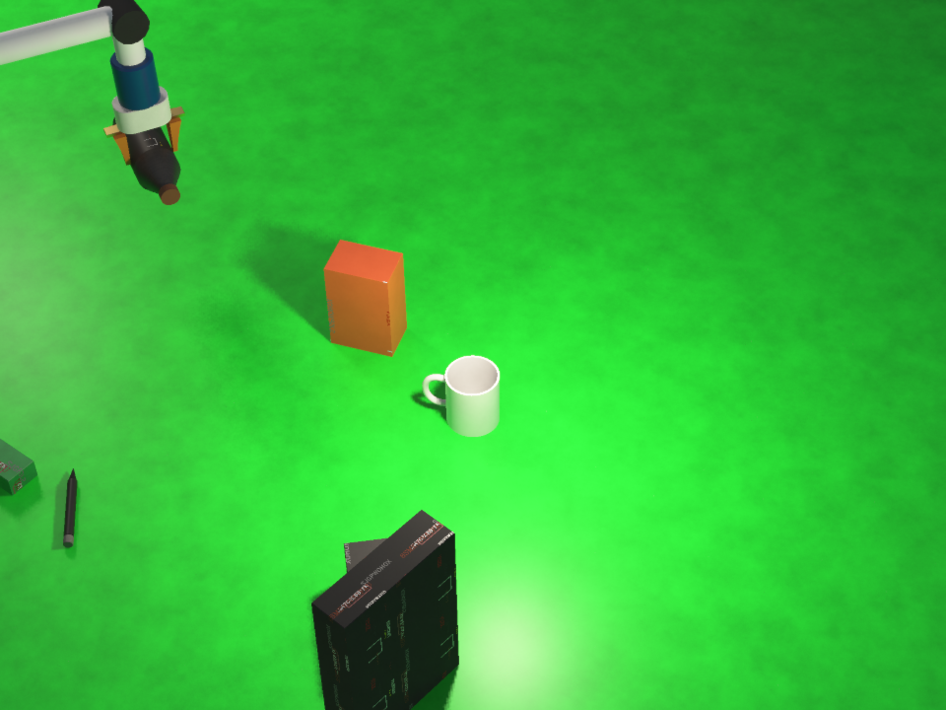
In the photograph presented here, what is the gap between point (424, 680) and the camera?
7.728 feet

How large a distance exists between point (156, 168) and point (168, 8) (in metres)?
0.792

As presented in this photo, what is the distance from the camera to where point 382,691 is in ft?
7.472

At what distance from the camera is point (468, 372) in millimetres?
2699

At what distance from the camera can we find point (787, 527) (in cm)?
256.6

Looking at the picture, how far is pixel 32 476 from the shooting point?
8.659 ft

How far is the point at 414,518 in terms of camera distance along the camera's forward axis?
2.228 metres

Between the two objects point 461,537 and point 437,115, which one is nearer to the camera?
point 461,537

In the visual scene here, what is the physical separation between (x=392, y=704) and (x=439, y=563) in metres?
0.221

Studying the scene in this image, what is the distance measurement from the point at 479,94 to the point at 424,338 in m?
0.610

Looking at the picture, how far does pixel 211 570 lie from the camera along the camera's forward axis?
2527 mm

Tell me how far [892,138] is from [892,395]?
1.985 ft

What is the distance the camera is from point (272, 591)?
98.47 inches

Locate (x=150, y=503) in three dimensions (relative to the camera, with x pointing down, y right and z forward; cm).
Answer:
(21.2, -46.0, 261.0)

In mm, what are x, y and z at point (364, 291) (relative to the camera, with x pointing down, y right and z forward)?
(-94, -162, 2718)

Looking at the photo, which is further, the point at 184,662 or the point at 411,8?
the point at 411,8

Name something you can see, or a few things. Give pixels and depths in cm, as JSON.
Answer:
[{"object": "mug", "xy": [469, 395], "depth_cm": 262.5}, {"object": "bottle", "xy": [155, 164], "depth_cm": 274.4}]

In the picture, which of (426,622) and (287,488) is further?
(287,488)
